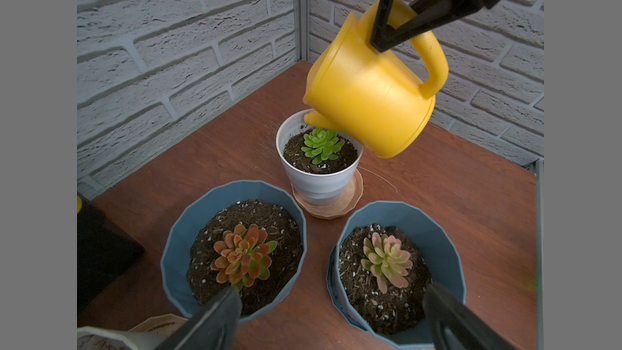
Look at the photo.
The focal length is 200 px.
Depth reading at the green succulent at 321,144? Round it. Somewhere near 0.31 m.
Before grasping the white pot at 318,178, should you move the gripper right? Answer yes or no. no
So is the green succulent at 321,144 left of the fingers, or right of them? I'd say left.
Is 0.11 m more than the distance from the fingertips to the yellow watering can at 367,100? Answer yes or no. no
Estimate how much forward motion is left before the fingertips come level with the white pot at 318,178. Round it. Something like 0.18 m.
